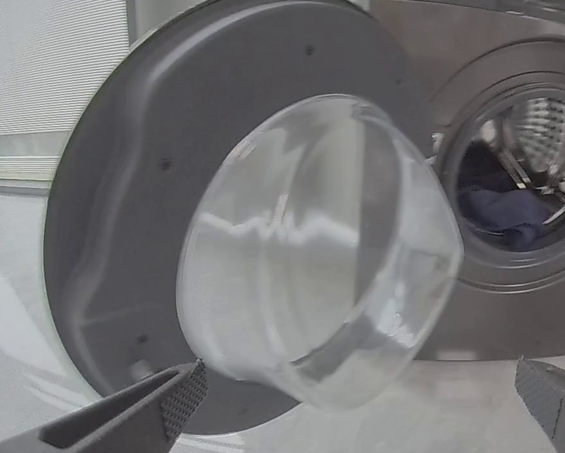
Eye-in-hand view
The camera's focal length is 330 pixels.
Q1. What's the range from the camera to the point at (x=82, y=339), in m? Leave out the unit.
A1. 0.193

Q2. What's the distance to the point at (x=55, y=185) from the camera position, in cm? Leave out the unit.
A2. 17.3

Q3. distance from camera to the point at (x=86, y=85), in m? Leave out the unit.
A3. 1.287

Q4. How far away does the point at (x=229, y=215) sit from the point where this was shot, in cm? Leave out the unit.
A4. 21.8

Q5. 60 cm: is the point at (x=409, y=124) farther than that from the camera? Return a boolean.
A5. false

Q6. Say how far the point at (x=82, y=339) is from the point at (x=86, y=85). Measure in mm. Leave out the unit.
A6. 1468

